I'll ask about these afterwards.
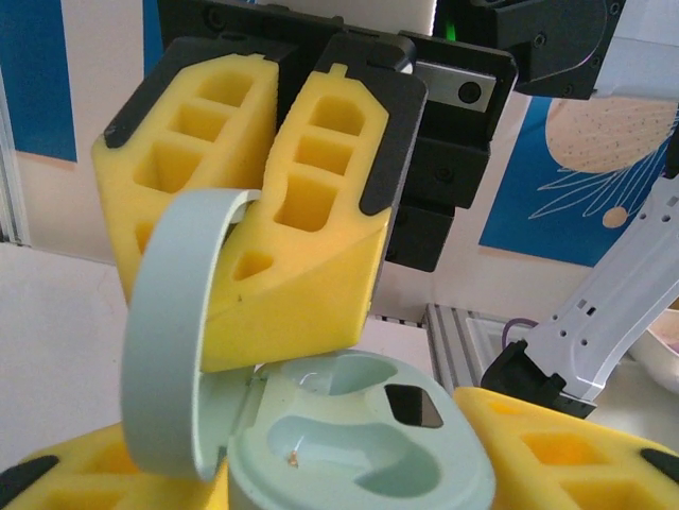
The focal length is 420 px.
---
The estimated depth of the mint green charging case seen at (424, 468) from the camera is 5.9 cm.
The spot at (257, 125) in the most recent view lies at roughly 8.5 cm from the camera.
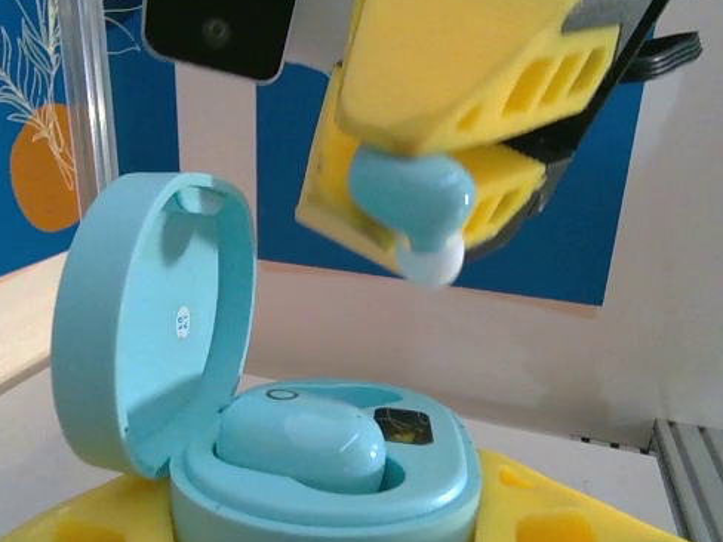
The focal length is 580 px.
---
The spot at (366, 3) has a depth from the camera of 9.1 cm.
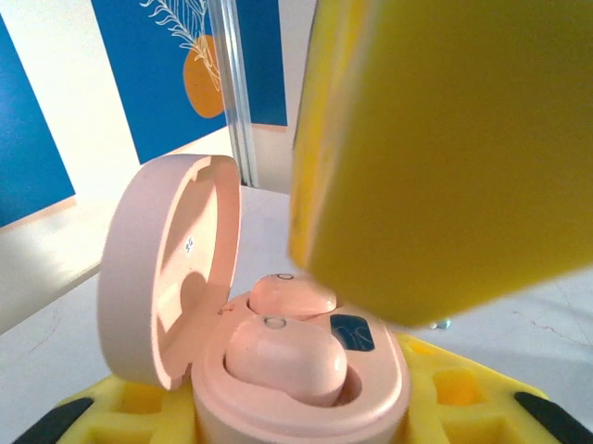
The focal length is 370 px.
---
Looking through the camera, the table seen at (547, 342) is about 41.7 cm away.
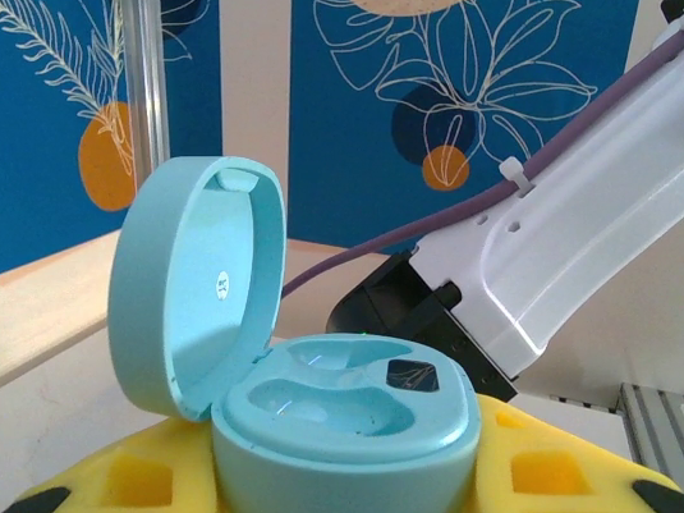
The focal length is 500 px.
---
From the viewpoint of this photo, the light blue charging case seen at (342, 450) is 6.6 cm away.
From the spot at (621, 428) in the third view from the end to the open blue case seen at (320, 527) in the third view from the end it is 72.1 cm.
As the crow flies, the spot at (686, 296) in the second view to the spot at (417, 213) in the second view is 63.5 cm.
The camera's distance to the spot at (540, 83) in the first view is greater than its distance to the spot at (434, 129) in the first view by 6.6 cm.
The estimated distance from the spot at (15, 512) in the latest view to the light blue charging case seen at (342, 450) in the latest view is 4.1 cm.
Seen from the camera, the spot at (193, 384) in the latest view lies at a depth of 8.5 cm.
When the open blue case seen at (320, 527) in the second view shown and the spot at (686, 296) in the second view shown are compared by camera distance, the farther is the spot at (686, 296) in the second view shown.
